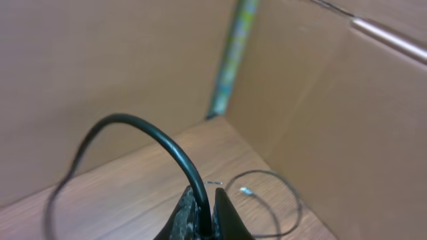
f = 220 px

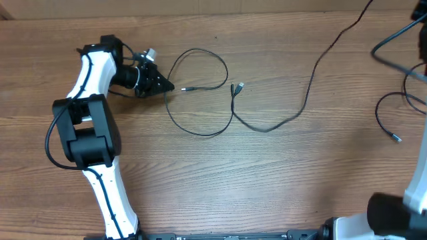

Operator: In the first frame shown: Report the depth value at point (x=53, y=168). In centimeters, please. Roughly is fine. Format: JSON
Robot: {"value_cm": 48}
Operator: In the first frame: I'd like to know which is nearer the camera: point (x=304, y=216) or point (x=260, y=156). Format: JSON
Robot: {"value": "point (x=304, y=216)"}
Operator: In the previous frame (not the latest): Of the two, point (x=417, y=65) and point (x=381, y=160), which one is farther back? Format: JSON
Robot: {"value": "point (x=381, y=160)"}
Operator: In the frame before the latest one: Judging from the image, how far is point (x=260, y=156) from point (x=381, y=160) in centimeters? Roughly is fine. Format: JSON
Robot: {"value_cm": 32}
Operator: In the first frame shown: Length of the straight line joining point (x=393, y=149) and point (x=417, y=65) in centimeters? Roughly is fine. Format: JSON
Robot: {"value_cm": 15}
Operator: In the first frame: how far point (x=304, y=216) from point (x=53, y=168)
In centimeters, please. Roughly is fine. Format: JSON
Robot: {"value_cm": 62}
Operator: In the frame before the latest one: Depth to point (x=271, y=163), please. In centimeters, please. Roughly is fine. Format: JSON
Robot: {"value_cm": 66}
